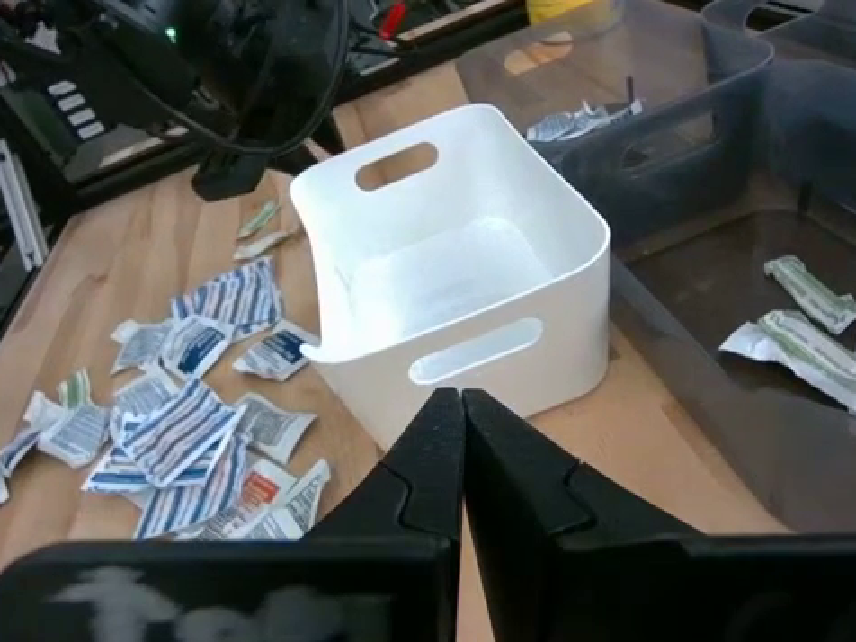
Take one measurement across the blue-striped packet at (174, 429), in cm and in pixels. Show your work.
True size ≈ 5.6 cm
Endpoints: (136, 460), (216, 396)
Size in pixels = √((216 - 136)² + (460 - 396)²) = 102 px
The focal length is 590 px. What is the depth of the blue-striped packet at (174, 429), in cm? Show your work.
Depth = focal length · true size / size in pixels = 590 · 5.6 / 102 = 32.4 cm
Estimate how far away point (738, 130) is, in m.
0.304
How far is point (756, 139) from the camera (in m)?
0.308
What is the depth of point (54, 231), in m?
0.694
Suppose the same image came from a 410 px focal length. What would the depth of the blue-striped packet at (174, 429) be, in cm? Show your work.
Depth = focal length · true size / size in pixels = 410 · 5.6 / 102 = 22.5 cm
